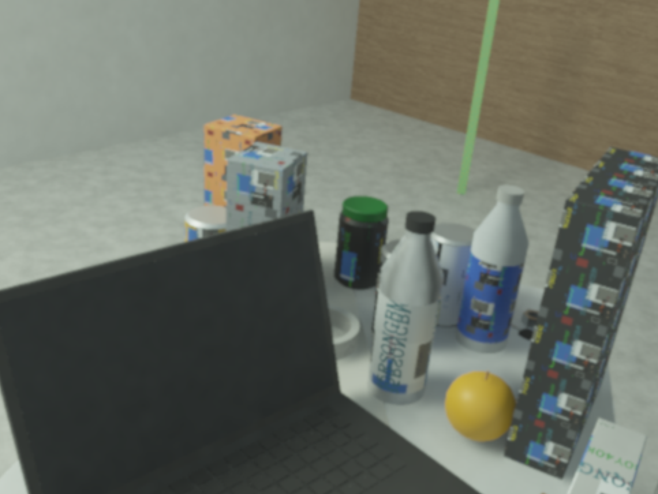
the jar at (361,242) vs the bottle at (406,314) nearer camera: the bottle
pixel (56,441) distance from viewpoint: 58.1 cm
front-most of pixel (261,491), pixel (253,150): pixel (261,491)
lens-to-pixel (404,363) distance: 75.8 cm
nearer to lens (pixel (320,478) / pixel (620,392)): pixel (320,478)
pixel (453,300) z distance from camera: 91.9 cm
